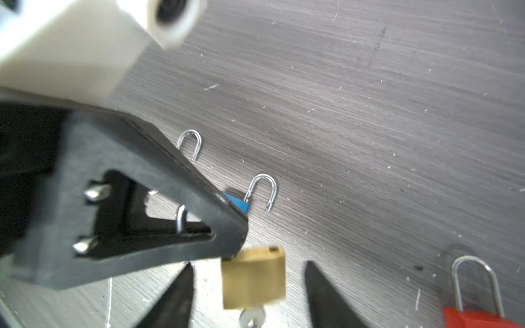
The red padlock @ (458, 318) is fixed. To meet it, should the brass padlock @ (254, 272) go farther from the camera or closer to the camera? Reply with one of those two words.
Farther.
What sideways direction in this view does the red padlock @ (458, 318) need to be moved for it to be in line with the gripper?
Left.
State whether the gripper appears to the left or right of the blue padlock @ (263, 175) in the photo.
Left.
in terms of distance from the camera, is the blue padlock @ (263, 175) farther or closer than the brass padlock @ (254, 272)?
Farther.
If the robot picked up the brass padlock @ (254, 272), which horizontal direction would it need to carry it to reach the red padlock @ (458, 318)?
Right.
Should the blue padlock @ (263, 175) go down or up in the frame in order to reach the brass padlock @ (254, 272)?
Down.
